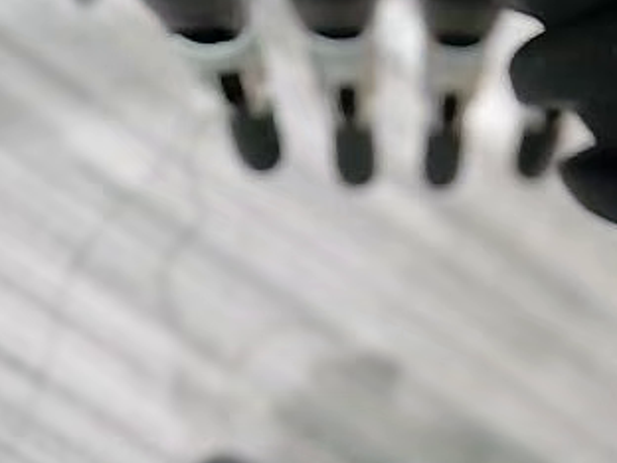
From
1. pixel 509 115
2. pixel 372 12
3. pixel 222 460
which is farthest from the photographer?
pixel 509 115

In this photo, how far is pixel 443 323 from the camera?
552 millimetres

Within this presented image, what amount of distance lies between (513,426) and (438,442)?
0.076m

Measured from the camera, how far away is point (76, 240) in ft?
1.762

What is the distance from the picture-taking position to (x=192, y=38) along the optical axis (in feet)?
0.439

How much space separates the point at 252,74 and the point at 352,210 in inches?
16.86

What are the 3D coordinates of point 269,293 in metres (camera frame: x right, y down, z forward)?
(-0.034, 0.057, 0.543)

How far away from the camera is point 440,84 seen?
150mm

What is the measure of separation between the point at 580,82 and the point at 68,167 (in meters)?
0.551

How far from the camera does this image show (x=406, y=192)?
595mm

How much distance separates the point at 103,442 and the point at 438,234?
0.353m

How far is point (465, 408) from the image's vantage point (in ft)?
1.724

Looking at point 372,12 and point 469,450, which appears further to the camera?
point 469,450

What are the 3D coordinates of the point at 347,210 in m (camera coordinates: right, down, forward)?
(0.039, -0.019, 0.581)

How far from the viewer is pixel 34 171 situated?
1.809 ft

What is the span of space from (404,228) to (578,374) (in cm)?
22.5

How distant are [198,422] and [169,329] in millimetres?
84

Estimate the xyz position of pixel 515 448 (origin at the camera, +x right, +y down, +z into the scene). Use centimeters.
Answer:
(19.2, 20.1, 51.7)

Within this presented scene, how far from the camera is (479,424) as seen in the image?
0.522m

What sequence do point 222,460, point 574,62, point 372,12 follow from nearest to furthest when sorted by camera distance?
1. point 574,62
2. point 372,12
3. point 222,460

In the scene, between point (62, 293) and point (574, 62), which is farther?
point (62, 293)

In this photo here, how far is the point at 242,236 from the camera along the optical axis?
0.559m
